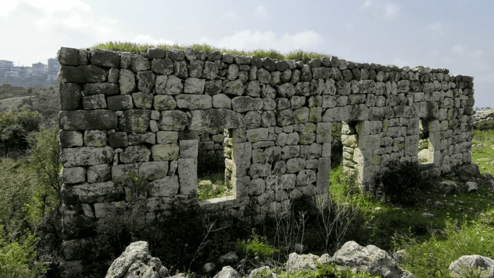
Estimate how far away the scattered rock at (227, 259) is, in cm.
499.6
